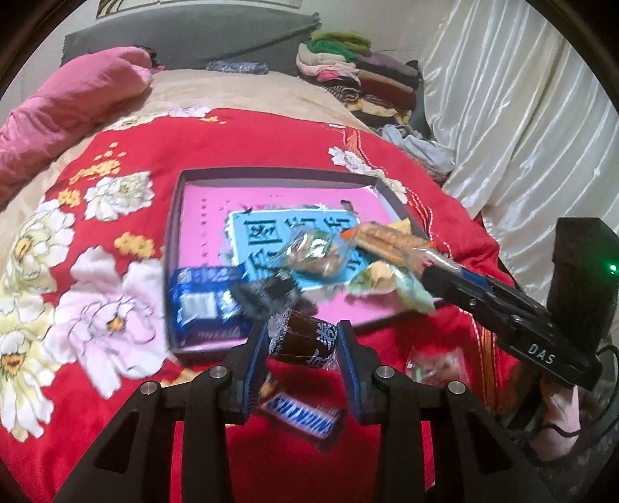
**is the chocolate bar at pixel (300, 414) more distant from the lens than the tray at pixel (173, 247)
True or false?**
false

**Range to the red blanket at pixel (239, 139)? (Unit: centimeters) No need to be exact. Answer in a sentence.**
The distance between the lens and the red blanket at pixel (239, 139) is 40 centimeters.

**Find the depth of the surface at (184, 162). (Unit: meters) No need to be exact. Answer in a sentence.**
The camera is separated from the surface at (184, 162) by 0.31 meters.

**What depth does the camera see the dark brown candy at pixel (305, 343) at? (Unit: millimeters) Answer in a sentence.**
Seen from the camera, the dark brown candy at pixel (305, 343) lies at a depth of 108 millimeters.

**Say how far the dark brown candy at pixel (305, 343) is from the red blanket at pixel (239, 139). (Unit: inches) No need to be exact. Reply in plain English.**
Straight-line distance, the dark brown candy at pixel (305, 343) to the red blanket at pixel (239, 139): 16 inches.

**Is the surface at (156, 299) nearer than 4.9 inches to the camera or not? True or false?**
false

